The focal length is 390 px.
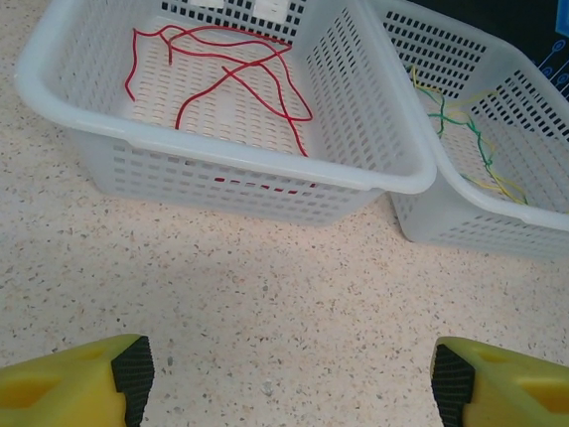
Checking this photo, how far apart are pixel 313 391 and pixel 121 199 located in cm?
19.6

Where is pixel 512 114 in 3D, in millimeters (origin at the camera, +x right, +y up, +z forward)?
(306, 132, 514)

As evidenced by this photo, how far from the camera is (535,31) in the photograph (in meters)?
0.543

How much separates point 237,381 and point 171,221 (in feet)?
0.418

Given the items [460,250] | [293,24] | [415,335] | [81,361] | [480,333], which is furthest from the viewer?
[293,24]

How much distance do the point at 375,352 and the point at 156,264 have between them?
0.173 m

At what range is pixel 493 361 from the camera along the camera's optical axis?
0.247 feet

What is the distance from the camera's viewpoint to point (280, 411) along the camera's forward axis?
0.239 m

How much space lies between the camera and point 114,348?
0.082 metres

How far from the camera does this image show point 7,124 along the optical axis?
0.298 metres

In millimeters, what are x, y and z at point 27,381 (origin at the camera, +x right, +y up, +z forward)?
(-49, -32, 72)

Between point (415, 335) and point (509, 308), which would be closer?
point (415, 335)

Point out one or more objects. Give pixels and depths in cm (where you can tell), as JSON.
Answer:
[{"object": "red cables", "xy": [226, 72]}, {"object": "speckled worktop", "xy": [265, 303], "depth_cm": 28.2}]

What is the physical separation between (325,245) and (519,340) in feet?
0.650

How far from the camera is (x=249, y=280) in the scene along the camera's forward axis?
0.289m

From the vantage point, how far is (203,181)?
0.256 m

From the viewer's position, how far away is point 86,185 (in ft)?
0.952

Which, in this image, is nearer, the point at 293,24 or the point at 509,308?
the point at 509,308
